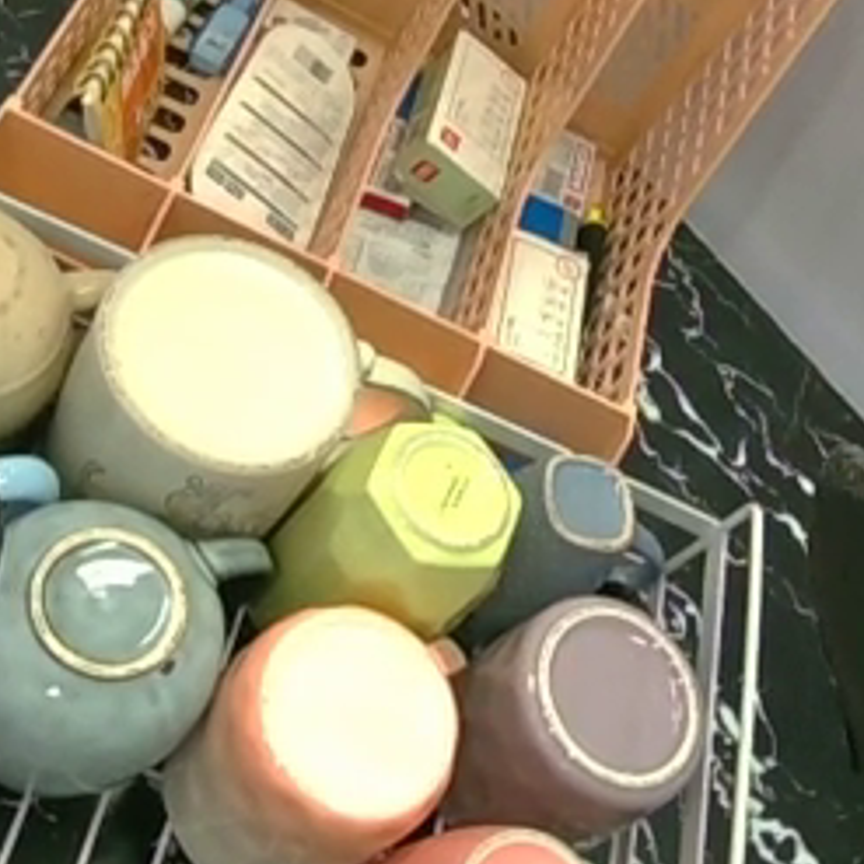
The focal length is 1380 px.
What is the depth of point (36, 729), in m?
0.434
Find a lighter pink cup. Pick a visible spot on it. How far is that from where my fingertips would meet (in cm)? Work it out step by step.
Where the fingertips would meet: pixel (395, 470), depth: about 14.9 cm
Lighter pink cup: pixel (316, 760), depth: about 44.9 cm
Forward = object depth - fingertip depth = 44.9 - 14.9 = 30.0 cm
Right of the fingertips: about -3.0 cm
Down from the fingertips: about 13.4 cm
Distance = sqrt(forward^2 + right^2 + down^2) = sqrt(30.0^2 + (-3.0)^2 + 13.4^2) = 33.0 cm
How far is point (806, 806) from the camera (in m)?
0.688
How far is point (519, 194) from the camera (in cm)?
73.8
